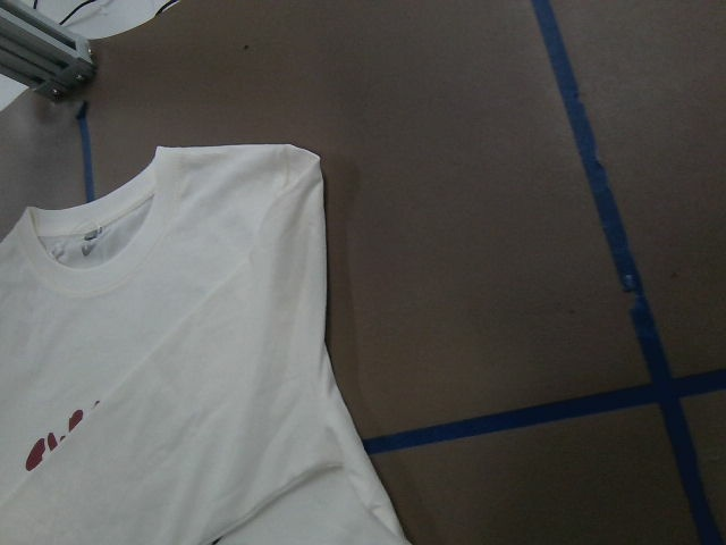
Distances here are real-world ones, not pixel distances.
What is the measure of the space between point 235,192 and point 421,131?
6.07 inches

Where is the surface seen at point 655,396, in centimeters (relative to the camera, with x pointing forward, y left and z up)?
(27.5, -15.3, -6.6)

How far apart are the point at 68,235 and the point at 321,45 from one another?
28.8 centimetres

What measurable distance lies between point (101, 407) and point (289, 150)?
0.859 ft

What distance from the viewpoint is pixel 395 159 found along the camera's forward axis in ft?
1.173

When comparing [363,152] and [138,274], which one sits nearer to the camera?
[363,152]

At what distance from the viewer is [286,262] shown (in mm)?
379

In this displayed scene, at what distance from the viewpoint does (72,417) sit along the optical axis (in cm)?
44.6

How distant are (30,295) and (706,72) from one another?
556 mm

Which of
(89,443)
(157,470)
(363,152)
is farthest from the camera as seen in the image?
(89,443)

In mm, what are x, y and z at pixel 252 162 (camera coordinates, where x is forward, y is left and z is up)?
(407, 87, 84)

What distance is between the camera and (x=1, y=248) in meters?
0.516

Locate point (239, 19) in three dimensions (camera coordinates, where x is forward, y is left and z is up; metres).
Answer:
(0.432, 0.103, 0.207)

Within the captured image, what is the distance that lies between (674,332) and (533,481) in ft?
0.365

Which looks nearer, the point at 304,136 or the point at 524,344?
the point at 524,344

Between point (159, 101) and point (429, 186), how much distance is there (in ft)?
0.869

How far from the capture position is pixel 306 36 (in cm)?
40.3

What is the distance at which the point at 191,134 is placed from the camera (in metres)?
0.437

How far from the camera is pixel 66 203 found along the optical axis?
48.7 cm

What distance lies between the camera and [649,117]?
29.5cm

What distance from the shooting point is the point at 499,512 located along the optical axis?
29.8 cm

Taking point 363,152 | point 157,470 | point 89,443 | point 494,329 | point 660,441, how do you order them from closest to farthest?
point 660,441
point 494,329
point 363,152
point 157,470
point 89,443

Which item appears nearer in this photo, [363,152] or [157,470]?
[363,152]
